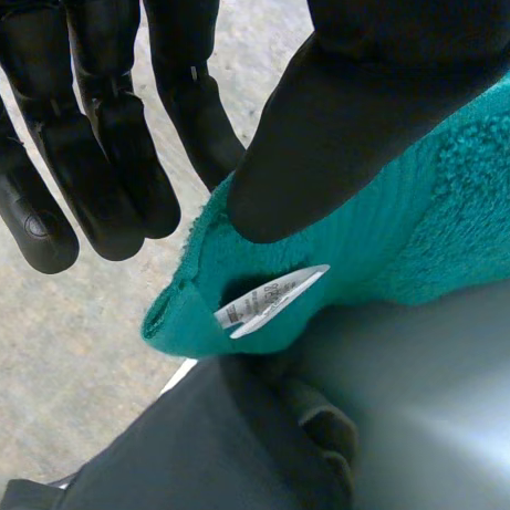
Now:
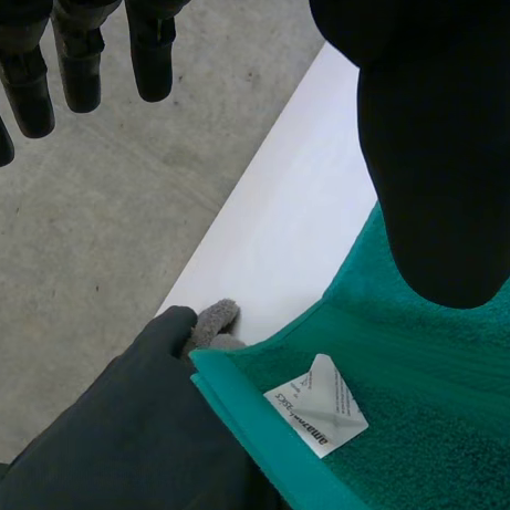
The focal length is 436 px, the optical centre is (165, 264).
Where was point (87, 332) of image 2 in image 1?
[129, 353]
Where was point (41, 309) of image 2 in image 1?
[87, 324]
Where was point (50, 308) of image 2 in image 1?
[96, 324]
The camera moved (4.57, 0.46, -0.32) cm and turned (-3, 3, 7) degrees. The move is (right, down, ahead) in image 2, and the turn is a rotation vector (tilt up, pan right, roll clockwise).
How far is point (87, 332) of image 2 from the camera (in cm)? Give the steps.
Match in image 1: (129, 353)
Lens distortion: small
Without the rotation = (129, 353) rotated by (3, -3, -7) degrees = (116, 335)
Disparity in x = 116 − 87 = 29 px
Pixels from centre = 116 − 165 = -49 px
Depth = (focal length × move right − pixels from centre × move ahead) / disparity = (436 × 4.57 − (-49) × (-0.32)) / 29 = (1992.52 − 15.68) / 29 = 1976.84 / 29 = 68.2 cm
